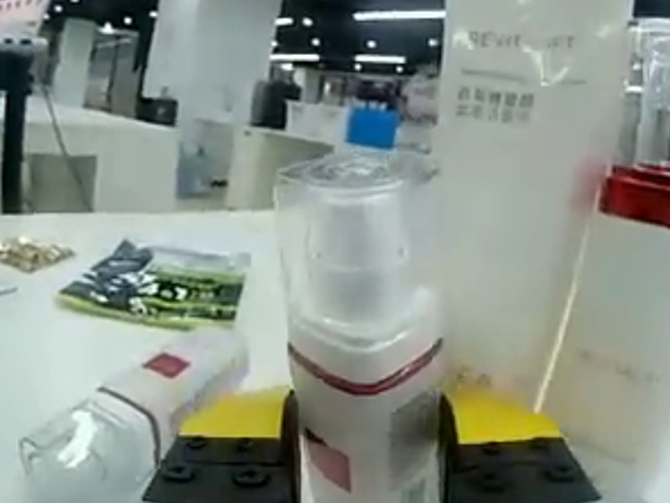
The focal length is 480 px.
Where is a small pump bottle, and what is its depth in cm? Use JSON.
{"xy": [358, 356], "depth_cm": 9.1}
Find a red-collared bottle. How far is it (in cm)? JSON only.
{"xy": [657, 275], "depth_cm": 9.0}
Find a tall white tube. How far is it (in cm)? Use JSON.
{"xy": [533, 184], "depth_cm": 11.8}
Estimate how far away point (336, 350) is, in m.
0.092
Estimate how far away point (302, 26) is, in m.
5.161
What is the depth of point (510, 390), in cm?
12.0
